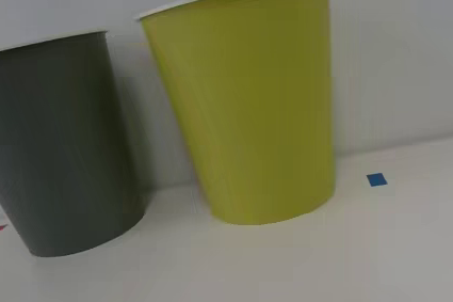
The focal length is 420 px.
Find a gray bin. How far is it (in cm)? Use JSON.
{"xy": [55, 149], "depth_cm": 44.7}
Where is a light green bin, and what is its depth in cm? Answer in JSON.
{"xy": [253, 102], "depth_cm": 40.0}
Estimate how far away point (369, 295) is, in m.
0.32
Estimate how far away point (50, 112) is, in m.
0.43
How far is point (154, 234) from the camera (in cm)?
50.1
